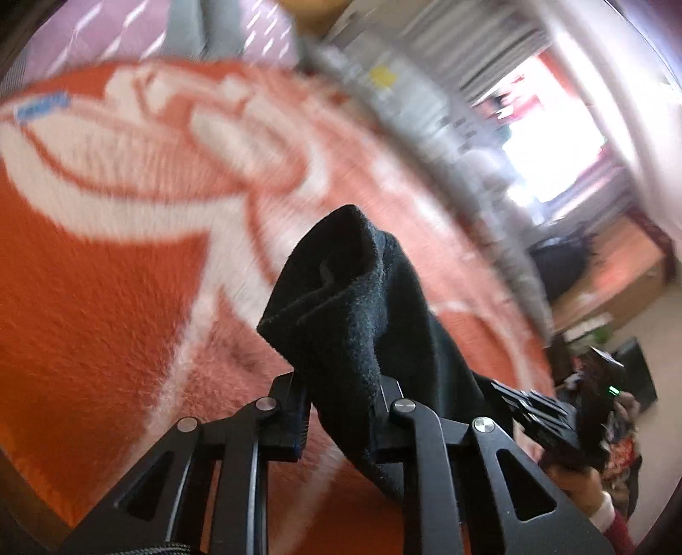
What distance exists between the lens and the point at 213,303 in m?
0.213

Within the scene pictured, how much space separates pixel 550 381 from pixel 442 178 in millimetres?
1097

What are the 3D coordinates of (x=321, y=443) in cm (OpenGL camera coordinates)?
(-1.3, -13.5, -20.1)

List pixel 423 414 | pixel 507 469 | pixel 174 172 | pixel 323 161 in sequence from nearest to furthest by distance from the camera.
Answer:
pixel 507 469 → pixel 423 414 → pixel 174 172 → pixel 323 161

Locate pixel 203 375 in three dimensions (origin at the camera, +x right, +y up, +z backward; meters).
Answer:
(-0.100, -0.066, -0.174)

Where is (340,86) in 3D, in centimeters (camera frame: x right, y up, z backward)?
(1.9, 82.1, -84.5)

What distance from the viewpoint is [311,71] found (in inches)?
33.39

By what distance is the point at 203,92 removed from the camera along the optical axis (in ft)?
1.252

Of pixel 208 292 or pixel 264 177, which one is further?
pixel 264 177

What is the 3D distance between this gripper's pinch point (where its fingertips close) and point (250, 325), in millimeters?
123

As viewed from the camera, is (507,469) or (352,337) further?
(352,337)

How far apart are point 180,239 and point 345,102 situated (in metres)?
0.964

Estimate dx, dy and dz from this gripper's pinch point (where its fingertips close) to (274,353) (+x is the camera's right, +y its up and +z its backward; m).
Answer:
(-0.055, -0.023, -0.097)

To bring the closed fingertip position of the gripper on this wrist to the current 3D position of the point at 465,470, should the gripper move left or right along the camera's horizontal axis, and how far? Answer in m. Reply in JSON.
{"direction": "right", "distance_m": 0.037}

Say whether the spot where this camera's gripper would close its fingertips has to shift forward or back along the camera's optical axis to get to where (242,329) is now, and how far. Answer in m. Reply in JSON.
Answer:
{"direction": "forward", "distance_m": 0.089}

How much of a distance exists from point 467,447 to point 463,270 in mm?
748

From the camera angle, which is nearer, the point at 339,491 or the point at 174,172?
the point at 339,491

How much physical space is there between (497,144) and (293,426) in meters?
1.842

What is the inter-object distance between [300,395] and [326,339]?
2.3 cm

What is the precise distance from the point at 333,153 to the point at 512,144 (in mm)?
2468

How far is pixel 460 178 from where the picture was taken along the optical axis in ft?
3.168

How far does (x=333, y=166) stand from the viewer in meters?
0.520

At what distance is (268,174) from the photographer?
367 mm

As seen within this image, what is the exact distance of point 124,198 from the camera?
0.192 m

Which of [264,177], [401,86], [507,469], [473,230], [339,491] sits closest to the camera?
[507,469]

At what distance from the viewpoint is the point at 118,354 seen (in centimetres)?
13.7

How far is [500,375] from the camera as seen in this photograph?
54.3 cm
